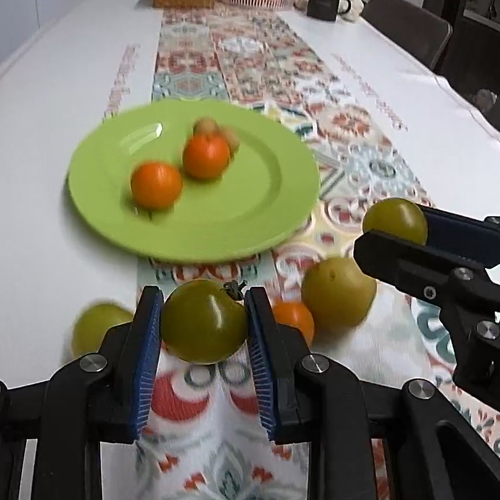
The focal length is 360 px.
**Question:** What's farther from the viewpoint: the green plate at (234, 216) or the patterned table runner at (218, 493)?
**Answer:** The green plate is farther.

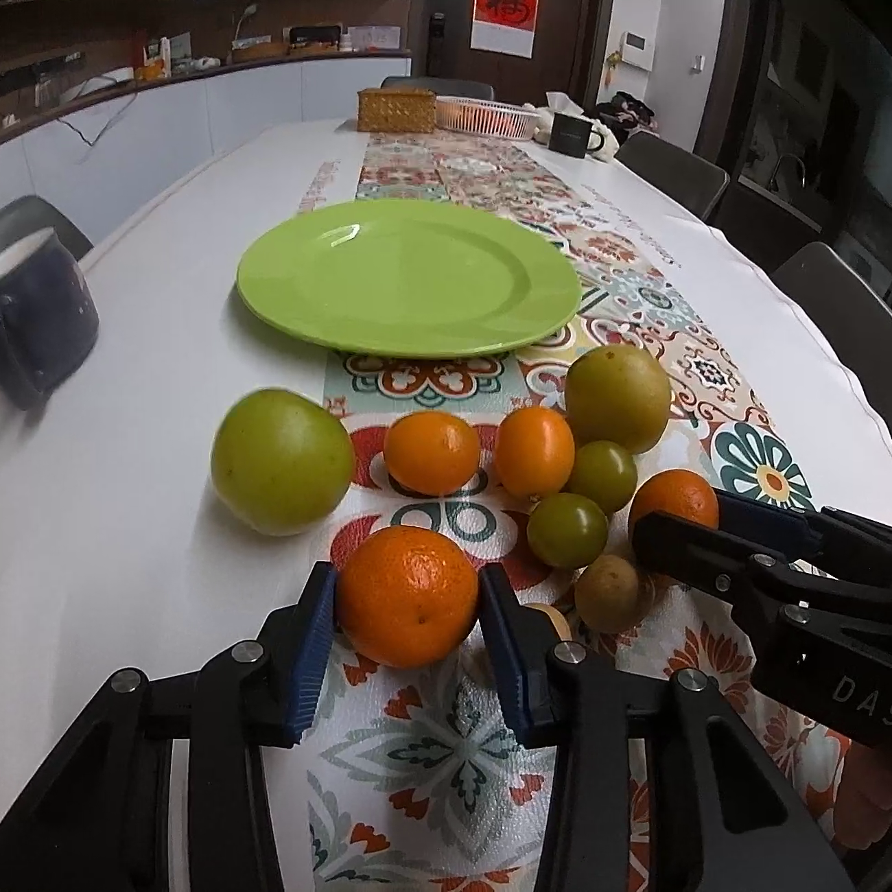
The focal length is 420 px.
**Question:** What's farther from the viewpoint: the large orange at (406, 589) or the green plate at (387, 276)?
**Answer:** The green plate is farther.

